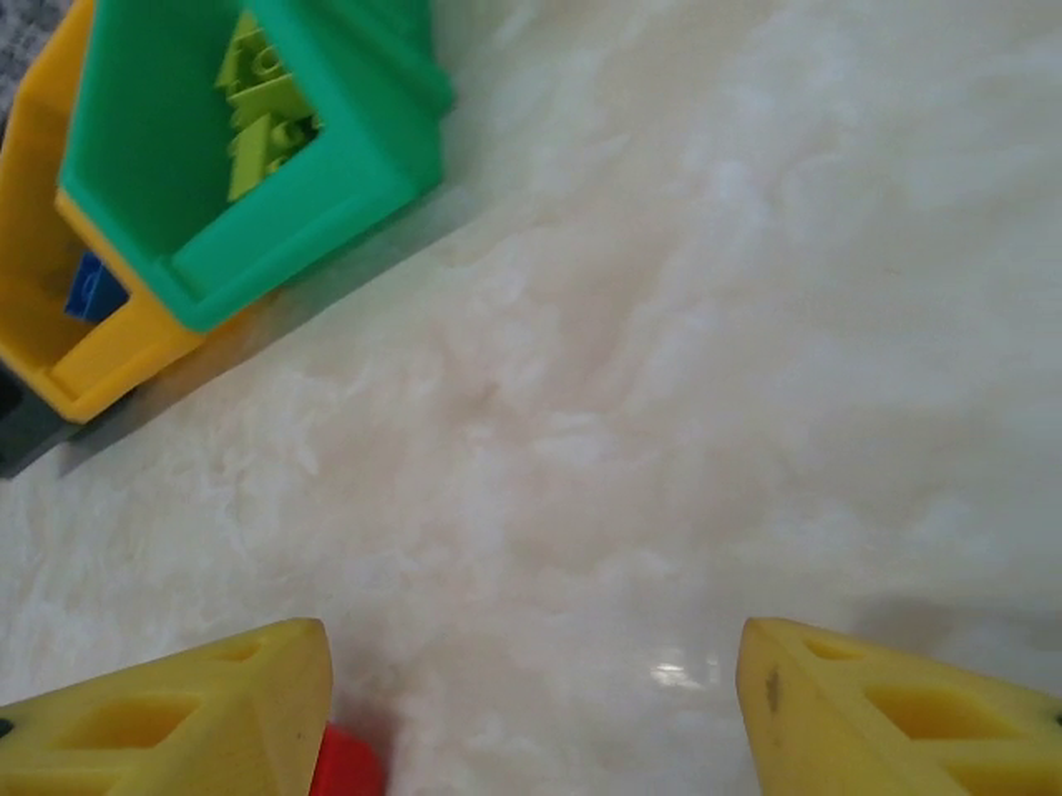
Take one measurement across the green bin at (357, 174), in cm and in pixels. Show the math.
Physical size ≈ 13.4 cm
Edges: (63, 165), (442, 165)
Size in the image = 442 - 63 = 379 px
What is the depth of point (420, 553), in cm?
19.1
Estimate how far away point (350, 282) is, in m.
0.247
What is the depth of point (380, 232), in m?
0.242
